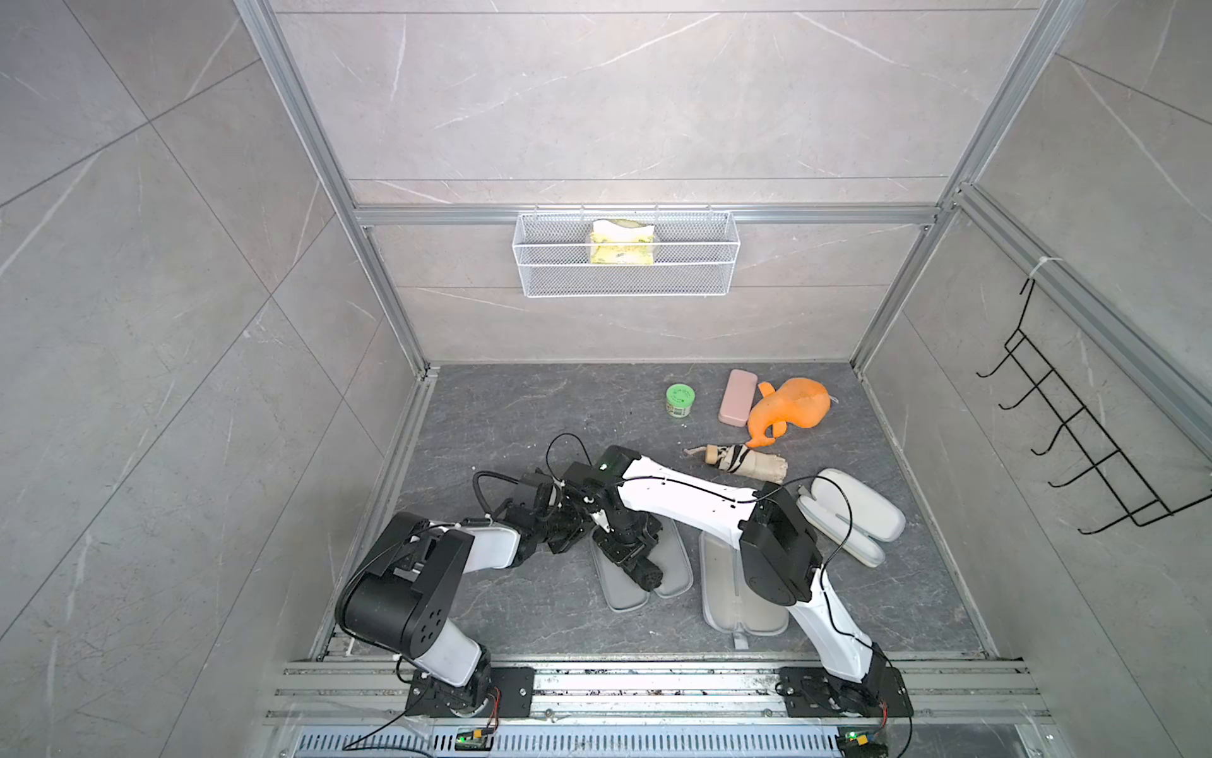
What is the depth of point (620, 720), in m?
0.730
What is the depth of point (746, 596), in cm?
84.7
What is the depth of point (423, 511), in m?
0.970
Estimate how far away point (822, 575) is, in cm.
57.0
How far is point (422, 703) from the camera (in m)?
0.741
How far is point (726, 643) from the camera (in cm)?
80.4
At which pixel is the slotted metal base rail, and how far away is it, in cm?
(543, 709), 73.9 cm
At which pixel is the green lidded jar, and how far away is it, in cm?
(680, 397), 110.2 cm
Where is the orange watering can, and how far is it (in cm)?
(804, 402), 105.6 cm
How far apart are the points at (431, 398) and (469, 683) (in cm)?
71.3
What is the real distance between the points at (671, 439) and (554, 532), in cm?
39.0
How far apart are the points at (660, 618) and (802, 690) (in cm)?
25.0
